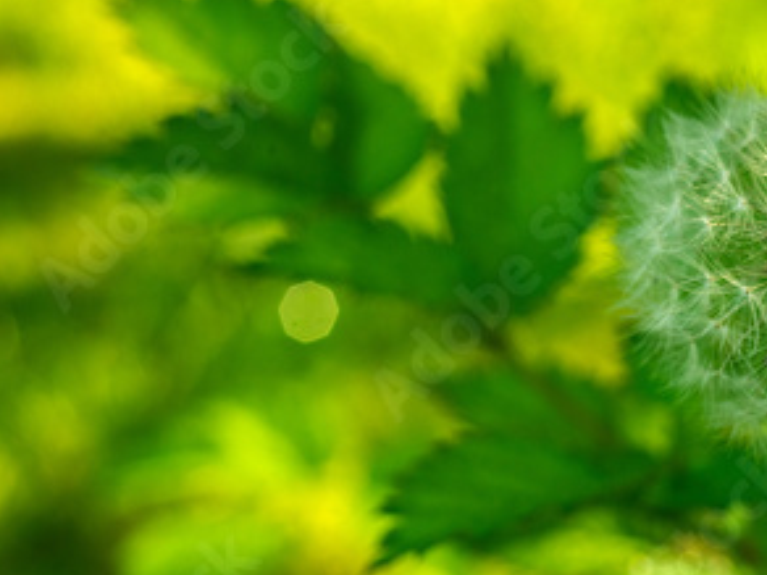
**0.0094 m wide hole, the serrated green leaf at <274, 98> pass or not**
no

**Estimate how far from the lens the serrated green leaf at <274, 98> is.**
0.239 m

